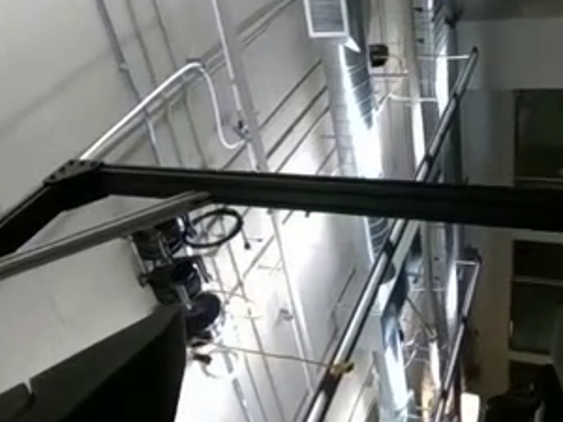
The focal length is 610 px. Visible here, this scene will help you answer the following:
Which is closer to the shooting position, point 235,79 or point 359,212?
point 359,212

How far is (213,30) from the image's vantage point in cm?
328.1

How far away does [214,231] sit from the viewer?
3.026 metres

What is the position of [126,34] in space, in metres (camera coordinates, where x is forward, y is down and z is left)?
(2.764, -0.789, 0.691)

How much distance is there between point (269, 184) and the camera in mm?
733

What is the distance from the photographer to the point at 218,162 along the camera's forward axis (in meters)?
3.432

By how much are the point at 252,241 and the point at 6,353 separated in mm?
1604

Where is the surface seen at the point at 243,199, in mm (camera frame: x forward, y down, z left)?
(749, -13, 47)

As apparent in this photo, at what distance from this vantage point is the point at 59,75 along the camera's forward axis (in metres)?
2.467

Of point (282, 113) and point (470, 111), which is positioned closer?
point (282, 113)

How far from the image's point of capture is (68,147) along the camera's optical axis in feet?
8.325

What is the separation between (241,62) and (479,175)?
10.961ft

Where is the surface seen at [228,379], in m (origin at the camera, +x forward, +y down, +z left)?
(3.568, 0.997, 0.313)

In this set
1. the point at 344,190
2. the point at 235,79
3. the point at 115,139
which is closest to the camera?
the point at 344,190

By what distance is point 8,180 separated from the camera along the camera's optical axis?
2.304m

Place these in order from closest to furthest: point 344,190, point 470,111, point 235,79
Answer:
point 344,190 → point 235,79 → point 470,111

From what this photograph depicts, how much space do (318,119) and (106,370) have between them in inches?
165.95

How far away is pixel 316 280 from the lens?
4356 mm

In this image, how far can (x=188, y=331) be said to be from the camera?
9.816 ft

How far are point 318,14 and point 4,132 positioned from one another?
2223 mm

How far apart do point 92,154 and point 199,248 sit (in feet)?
2.138

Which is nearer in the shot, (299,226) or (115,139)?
(115,139)

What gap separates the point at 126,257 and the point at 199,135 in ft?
2.634
